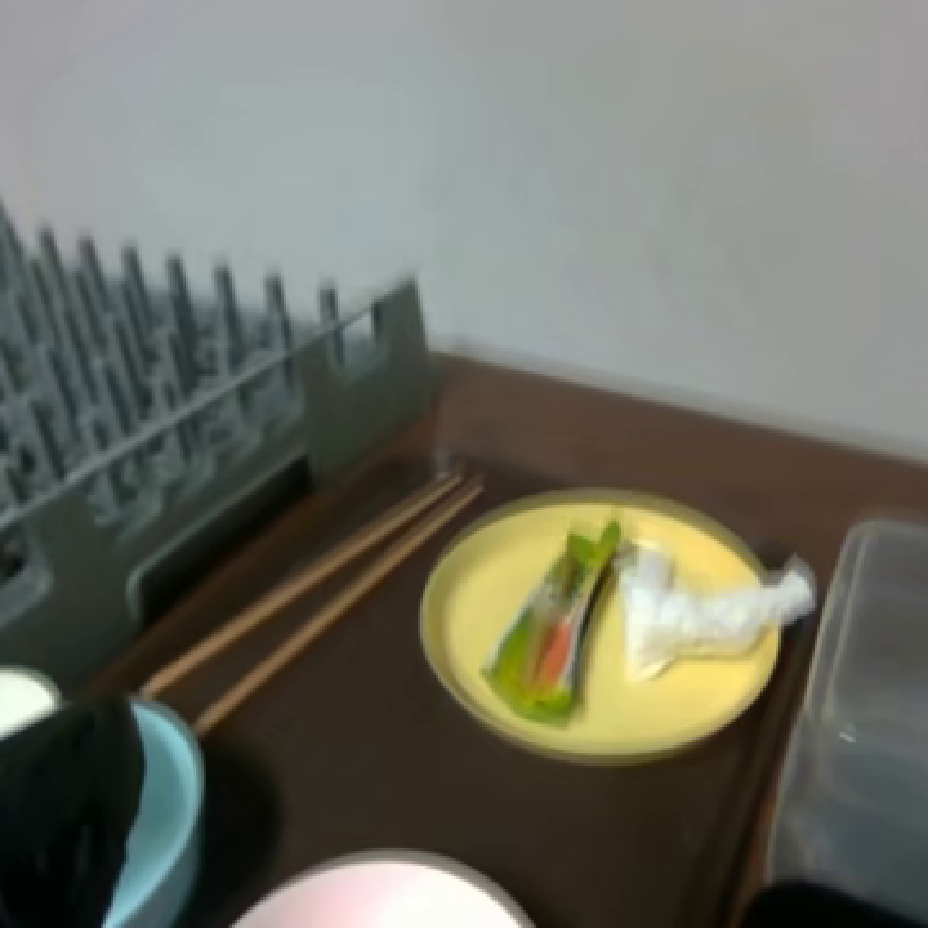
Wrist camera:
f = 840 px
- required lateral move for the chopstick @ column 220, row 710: left
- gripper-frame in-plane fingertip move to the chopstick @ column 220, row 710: 15.6 cm left, 20.4 cm down
